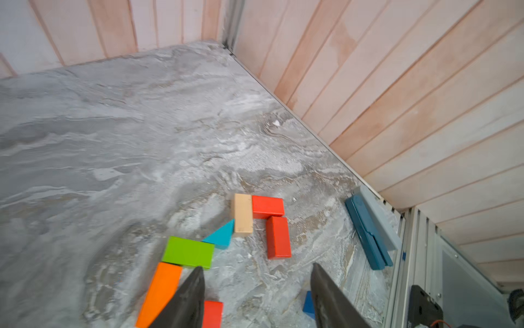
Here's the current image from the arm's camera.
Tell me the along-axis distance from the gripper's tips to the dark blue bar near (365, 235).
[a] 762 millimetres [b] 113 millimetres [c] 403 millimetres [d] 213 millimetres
[d] 213 millimetres
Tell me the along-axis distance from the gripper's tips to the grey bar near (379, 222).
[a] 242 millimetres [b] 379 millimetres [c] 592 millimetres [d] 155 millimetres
[a] 242 millimetres
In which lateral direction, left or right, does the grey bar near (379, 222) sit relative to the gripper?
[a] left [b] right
[b] right
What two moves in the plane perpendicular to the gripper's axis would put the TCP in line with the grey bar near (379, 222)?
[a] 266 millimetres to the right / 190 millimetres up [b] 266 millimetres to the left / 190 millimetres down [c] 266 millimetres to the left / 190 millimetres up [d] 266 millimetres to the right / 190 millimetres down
[d] 266 millimetres to the right / 190 millimetres down
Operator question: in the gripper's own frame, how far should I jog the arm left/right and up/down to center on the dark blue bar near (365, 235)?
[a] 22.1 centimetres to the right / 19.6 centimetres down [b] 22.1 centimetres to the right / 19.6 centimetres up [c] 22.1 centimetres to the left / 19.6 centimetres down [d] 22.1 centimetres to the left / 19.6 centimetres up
[a] 22.1 centimetres to the right / 19.6 centimetres down
